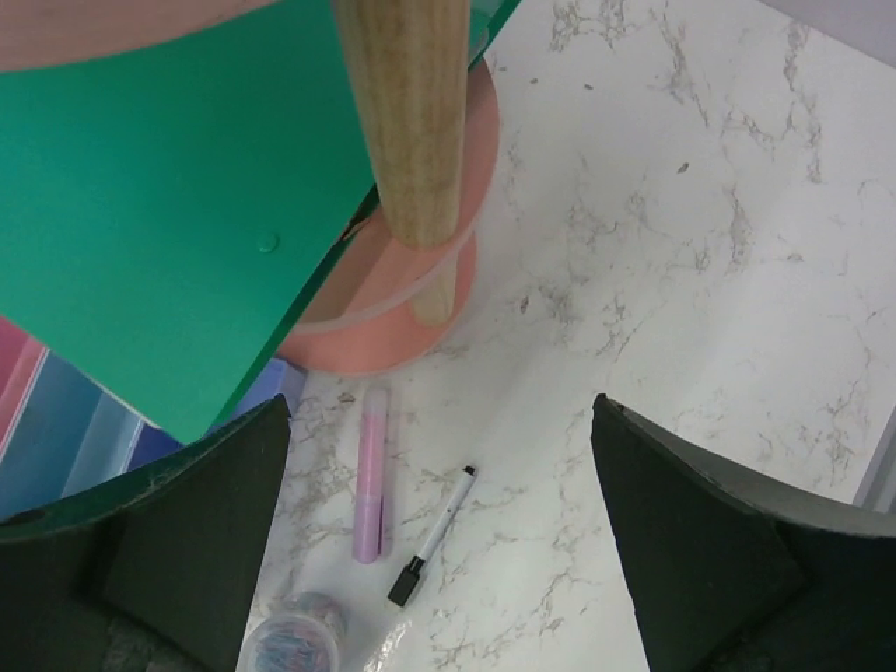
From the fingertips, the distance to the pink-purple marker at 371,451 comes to 245 mm.
